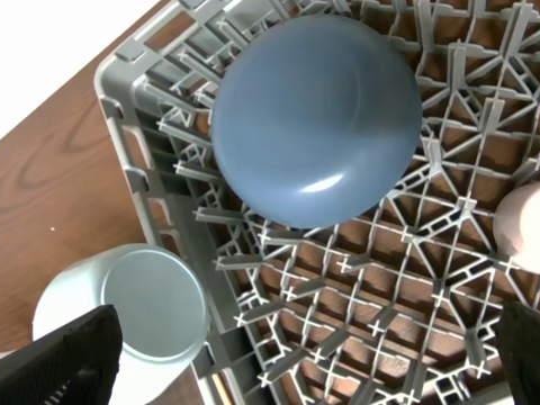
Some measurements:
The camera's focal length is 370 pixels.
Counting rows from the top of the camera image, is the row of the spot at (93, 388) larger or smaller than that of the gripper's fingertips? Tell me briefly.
The row number is larger for the spot at (93, 388).
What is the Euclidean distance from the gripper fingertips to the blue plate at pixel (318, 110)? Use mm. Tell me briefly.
The gap is 224 millimeters.
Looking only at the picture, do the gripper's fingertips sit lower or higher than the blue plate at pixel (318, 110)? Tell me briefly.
In the picture, the gripper's fingertips appear lower than the blue plate at pixel (318, 110).
